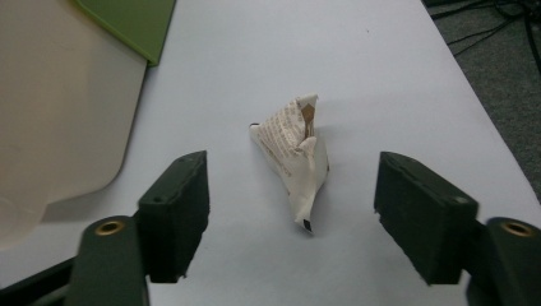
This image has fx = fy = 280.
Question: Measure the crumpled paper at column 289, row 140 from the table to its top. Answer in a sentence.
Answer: It's 29 millimeters tall.

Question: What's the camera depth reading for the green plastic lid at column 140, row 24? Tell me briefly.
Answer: Somewhere near 178 millimeters.

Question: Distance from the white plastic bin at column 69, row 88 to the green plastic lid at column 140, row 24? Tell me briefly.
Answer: Just about 76 millimeters.

